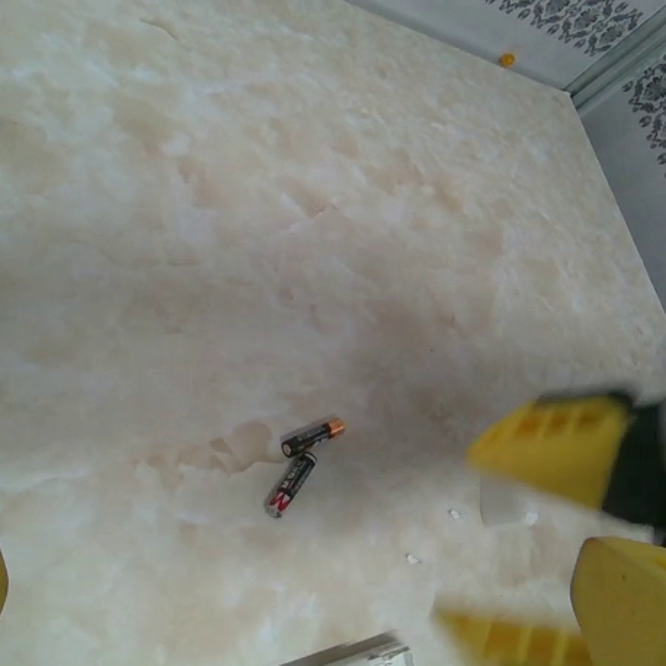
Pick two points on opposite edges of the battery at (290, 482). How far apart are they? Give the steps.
Real size ≈ 4.2 cm
Opposite edges: (270, 513), (310, 453)
Apparent size = sqrt((310 - 270)^2 + (513 - 453)^2) = 72 px
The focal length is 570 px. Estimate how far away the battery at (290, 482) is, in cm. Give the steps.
Distance = focal length * real size / apparent size = 570 * 4.2 / 72 = 33.2 cm
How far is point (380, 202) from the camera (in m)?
0.467
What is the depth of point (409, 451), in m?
0.383
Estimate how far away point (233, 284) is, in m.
0.360
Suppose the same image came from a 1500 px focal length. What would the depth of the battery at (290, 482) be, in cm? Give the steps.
Distance = focal length * real size / apparent size = 1500 * 4.2 / 72 = 87.5 cm
